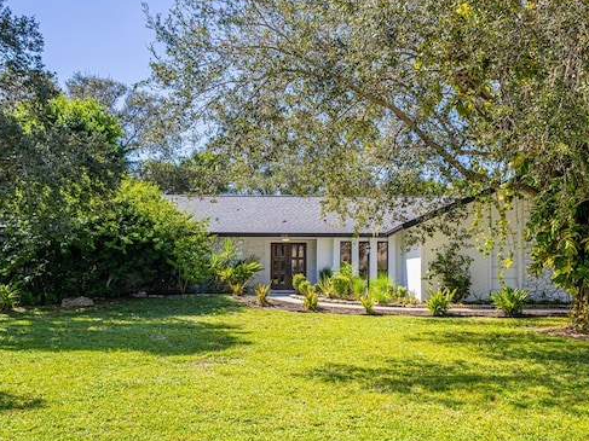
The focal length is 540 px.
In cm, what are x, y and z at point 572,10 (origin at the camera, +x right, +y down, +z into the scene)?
(351, -265, 675)

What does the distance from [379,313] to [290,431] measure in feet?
33.0

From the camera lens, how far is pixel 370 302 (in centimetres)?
1419

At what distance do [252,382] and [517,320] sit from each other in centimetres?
885

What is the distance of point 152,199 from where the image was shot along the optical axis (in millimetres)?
17796

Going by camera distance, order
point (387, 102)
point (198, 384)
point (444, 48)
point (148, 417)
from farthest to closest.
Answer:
1. point (387, 102)
2. point (444, 48)
3. point (198, 384)
4. point (148, 417)

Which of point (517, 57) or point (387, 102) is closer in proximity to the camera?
point (517, 57)

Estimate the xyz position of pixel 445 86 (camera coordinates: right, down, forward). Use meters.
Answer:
(2.73, -2.42, 9.67)

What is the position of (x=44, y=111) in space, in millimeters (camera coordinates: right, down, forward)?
(-5301, -2304, 11492)

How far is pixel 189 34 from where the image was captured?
8.67 metres

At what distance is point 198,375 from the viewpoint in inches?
270

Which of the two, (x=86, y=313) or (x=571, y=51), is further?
(x=86, y=313)

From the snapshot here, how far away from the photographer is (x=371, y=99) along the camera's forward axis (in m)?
8.74

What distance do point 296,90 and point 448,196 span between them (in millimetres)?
5752

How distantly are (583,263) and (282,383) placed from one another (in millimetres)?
6498

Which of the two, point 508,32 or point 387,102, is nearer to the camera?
point 508,32

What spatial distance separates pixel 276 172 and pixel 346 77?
381 centimetres

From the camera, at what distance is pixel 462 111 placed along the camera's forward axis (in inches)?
362

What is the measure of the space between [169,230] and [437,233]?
8.58 m

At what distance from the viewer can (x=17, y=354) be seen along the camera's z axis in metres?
8.18

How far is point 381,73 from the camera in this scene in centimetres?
809

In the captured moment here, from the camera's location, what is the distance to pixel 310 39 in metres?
8.25

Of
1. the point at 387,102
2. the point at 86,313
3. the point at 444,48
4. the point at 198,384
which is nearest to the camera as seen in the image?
the point at 198,384
